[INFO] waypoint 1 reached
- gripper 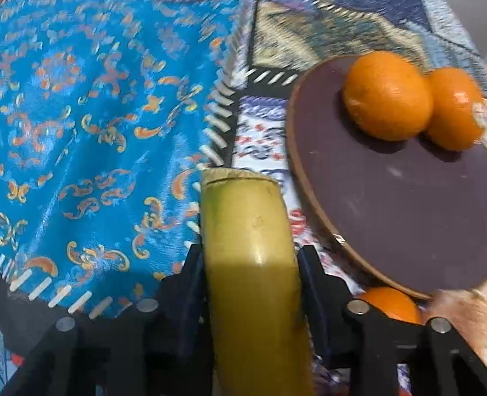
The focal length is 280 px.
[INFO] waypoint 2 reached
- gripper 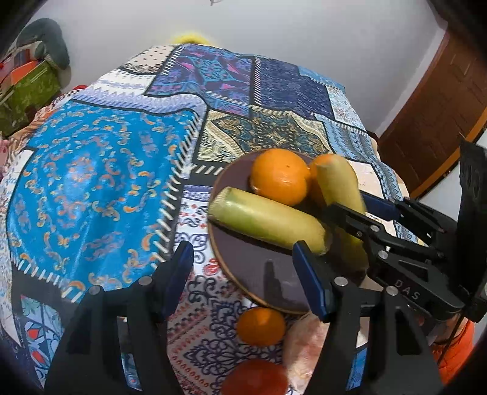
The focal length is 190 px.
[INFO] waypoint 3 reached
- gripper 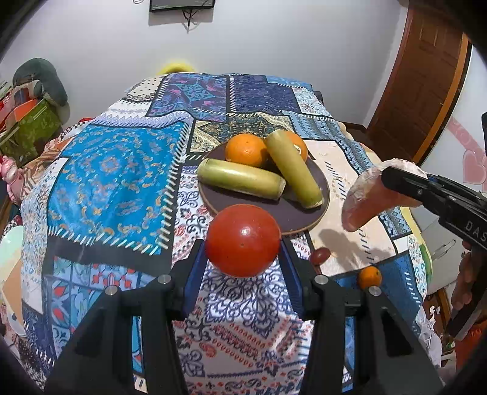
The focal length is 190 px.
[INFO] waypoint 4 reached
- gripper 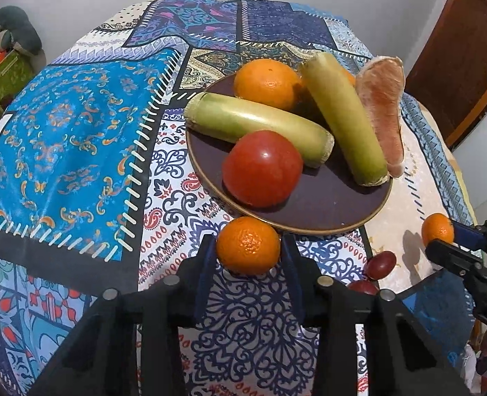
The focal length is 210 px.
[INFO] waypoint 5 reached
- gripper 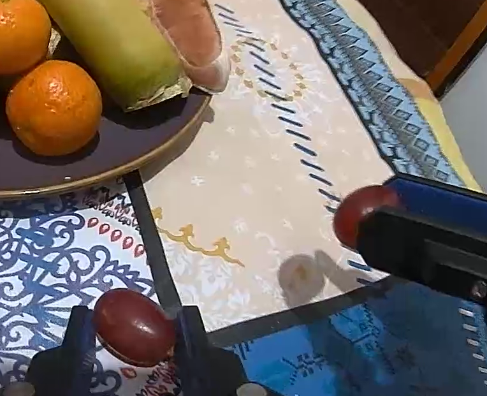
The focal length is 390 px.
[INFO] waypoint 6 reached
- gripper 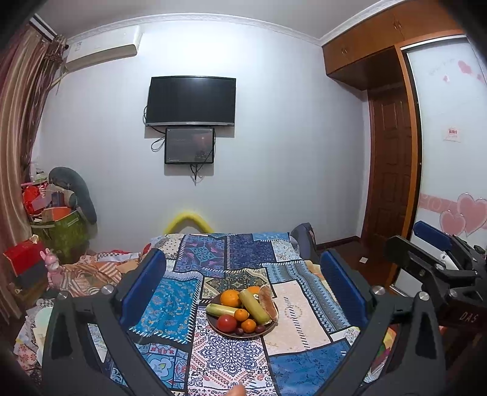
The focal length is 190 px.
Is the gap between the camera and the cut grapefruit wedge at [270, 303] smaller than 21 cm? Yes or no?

no

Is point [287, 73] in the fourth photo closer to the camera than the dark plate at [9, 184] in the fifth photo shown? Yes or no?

no

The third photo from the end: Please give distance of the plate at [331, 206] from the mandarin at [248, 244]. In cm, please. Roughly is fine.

8

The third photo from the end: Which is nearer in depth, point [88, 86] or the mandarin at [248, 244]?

mandarin at [248, 244]

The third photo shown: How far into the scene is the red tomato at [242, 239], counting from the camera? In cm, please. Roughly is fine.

10

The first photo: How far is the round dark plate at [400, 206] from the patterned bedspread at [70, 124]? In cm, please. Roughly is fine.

20

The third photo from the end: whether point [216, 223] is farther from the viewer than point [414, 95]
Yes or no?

no

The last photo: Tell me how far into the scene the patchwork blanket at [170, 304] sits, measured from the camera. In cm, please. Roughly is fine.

43

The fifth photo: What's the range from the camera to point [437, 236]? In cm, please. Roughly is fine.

10

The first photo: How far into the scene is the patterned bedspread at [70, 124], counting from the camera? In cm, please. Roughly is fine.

13

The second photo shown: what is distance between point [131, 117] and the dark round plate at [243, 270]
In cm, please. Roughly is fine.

24

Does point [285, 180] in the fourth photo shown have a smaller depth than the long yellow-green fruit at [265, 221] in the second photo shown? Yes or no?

yes

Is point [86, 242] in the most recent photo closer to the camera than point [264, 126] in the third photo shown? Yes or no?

no

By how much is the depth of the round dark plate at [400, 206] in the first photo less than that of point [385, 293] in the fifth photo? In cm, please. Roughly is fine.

3

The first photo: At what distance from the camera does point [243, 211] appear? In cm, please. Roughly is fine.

10

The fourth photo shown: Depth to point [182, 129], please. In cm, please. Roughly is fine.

17

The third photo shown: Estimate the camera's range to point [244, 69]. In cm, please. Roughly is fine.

113

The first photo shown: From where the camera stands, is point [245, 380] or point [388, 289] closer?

point [245, 380]

